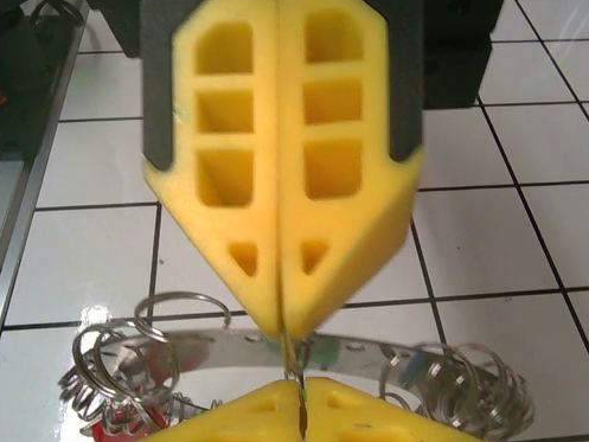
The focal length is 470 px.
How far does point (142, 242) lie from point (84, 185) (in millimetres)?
79

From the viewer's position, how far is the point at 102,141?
16.22 inches

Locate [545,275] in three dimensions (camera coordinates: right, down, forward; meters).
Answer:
(0.189, 0.041, 0.349)

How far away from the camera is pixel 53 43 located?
1.565 feet

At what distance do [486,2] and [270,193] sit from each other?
0.078 meters

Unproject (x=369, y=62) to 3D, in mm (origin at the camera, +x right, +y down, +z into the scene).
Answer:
(13, -28, 82)

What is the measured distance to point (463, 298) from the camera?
1.102ft

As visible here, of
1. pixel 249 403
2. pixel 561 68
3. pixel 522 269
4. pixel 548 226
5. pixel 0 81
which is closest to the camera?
pixel 249 403

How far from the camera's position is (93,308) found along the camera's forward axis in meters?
0.322

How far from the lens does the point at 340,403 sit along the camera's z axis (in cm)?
8.0

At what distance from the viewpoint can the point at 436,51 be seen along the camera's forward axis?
0.125m

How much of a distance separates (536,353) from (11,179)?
1.392 ft

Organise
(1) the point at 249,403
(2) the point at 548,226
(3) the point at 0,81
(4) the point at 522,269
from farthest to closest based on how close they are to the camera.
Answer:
1. (3) the point at 0,81
2. (2) the point at 548,226
3. (4) the point at 522,269
4. (1) the point at 249,403

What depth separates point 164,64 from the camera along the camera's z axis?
8.8 cm

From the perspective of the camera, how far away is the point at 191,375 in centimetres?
29.9

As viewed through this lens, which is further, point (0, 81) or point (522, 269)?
point (0, 81)

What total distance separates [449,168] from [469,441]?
0.367 meters

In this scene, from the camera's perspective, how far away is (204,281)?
337 millimetres

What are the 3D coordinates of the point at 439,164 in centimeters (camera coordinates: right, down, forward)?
(12.6, -4.9, 40.9)

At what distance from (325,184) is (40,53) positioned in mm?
440

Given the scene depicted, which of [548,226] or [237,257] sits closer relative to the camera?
[237,257]

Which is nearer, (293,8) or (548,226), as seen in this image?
(293,8)
